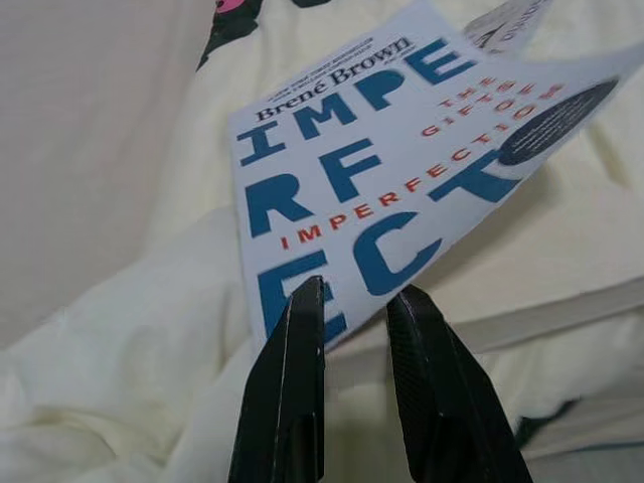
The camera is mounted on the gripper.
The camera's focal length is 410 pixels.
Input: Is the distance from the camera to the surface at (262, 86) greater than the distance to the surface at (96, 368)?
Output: Yes.
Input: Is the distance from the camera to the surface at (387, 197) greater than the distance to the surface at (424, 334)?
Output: Yes.
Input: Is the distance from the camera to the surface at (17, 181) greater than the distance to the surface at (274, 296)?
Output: Yes.
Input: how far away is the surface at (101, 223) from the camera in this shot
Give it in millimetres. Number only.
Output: 291
